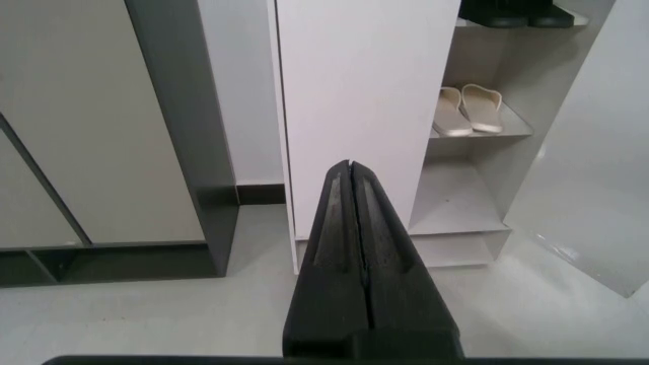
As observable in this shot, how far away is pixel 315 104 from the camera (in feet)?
1.649

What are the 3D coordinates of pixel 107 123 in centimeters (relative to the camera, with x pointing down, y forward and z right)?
(-9.8, 49.9, -33.2)

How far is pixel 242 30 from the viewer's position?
679 millimetres

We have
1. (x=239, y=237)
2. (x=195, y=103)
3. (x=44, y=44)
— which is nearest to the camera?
(x=44, y=44)

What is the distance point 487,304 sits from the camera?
0.733 meters

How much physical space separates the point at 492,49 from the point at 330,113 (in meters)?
0.464

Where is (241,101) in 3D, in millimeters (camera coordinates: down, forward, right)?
(-201, 777, -196)

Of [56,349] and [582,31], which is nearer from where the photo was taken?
[582,31]

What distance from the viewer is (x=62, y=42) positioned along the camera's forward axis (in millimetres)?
422

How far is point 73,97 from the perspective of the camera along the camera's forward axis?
0.470 metres

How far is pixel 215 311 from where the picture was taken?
0.706 metres

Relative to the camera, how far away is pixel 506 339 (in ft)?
2.234

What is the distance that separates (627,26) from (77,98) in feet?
2.550

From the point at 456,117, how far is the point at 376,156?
0.203 m

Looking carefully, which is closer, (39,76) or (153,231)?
(39,76)

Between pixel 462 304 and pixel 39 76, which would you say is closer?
pixel 39 76

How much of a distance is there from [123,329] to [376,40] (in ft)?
2.395

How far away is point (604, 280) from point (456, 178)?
1.150 feet

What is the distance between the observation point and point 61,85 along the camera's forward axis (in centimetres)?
45.8

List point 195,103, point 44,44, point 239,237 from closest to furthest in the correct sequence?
point 44,44, point 195,103, point 239,237

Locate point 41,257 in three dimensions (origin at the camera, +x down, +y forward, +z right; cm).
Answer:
(14.7, 68.4, -59.7)

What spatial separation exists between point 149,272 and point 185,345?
0.197 meters

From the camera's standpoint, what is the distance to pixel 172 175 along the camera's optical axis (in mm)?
572
